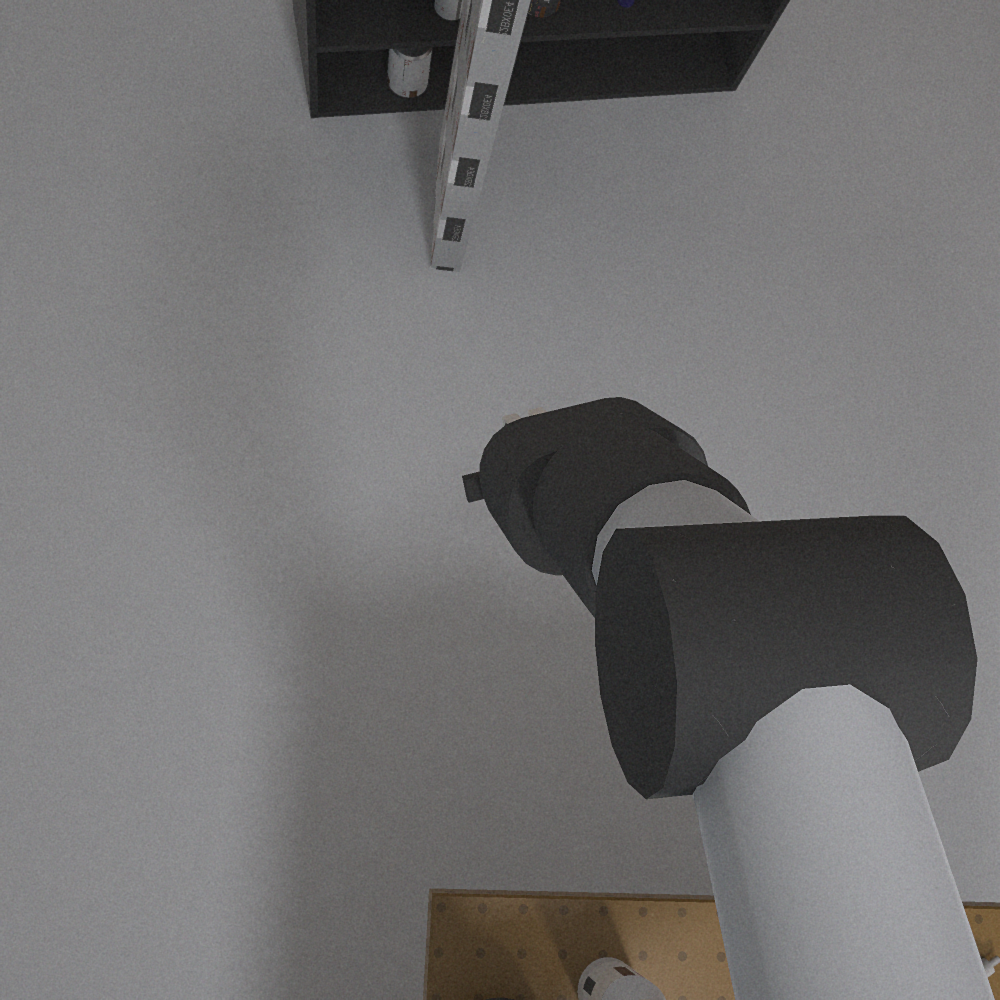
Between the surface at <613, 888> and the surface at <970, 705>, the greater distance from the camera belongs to the surface at <613, 888>.
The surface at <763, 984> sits 0.2 meters from the camera.
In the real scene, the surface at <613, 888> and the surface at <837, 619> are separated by 1.4 meters, point to point.
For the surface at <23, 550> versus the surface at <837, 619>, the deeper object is the surface at <23, 550>.
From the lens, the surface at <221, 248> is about 1.7 meters away.
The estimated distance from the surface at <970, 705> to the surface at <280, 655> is 1.4 meters.
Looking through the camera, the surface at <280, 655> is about 1.6 meters away.
